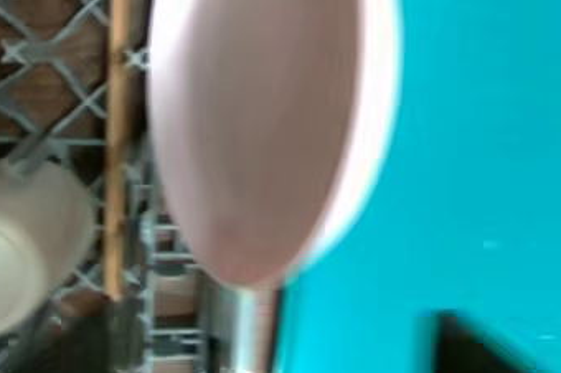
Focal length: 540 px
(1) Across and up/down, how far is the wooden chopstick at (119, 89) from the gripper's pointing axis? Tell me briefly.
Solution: The gripper should go 0.088 metres left and 0.037 metres down.
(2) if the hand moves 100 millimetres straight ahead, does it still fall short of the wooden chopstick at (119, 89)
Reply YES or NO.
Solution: YES.
